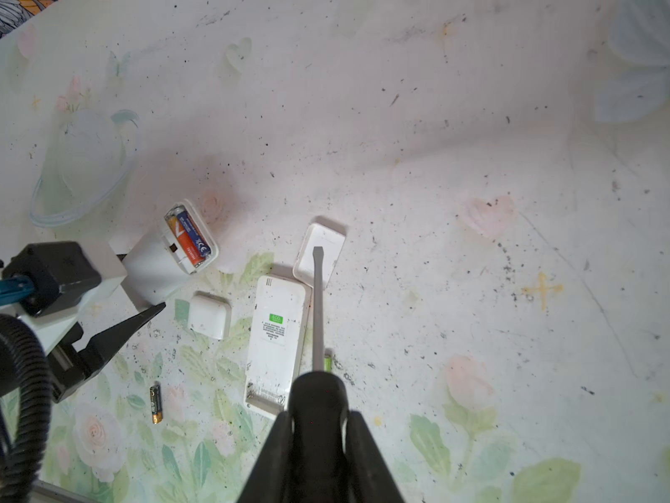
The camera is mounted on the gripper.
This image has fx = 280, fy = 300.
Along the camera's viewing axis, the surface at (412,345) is 25.1cm out.
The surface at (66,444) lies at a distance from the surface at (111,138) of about 44.5cm.
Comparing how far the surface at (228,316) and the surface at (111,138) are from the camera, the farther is the surface at (111,138).
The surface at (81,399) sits 39.2cm from the camera.
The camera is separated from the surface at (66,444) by 40.3cm.
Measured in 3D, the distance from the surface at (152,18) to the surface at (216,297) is 33.6cm.
